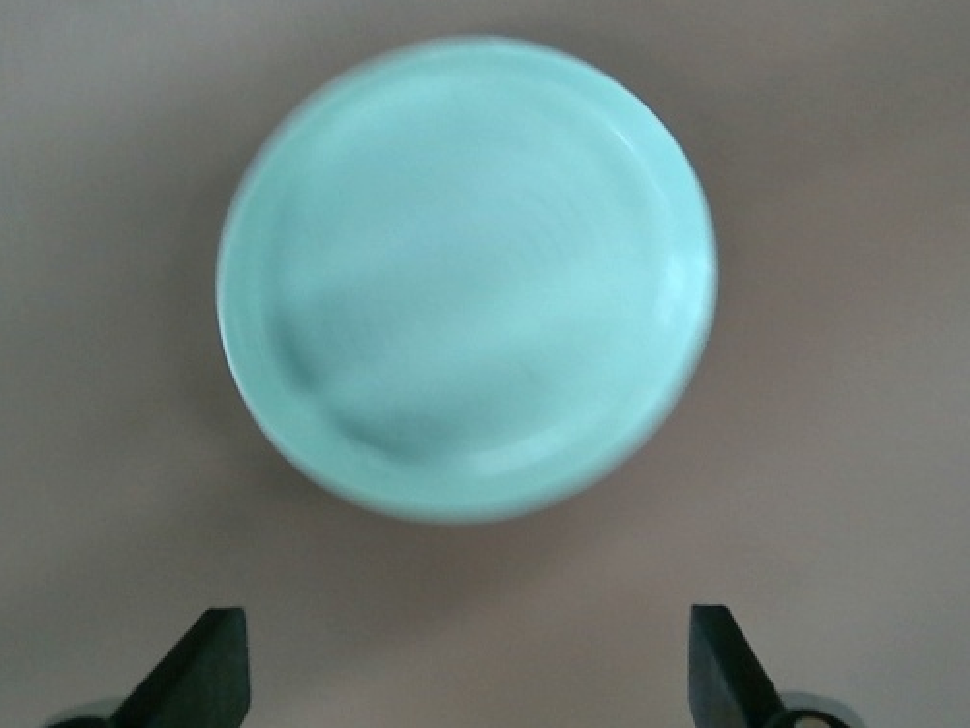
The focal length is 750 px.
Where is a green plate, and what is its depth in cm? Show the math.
Location: (467, 258)
Endpoints: (230, 358), (703, 200)
Size in pixels = √((703 - 230)² + (358 - 200)²) = 499 px
True size ≈ 18.5 cm
Distance from the camera = focal length · true size / size in pixels = 750 · 18.5 / 499 = 27.8 cm
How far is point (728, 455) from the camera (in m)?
0.355
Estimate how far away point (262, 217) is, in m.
0.256
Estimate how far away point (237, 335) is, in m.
0.266
